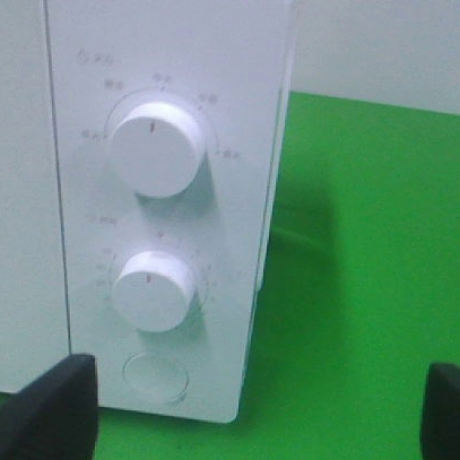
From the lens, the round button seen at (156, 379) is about 30.7 cm away.
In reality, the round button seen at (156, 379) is 3.5 cm wide.
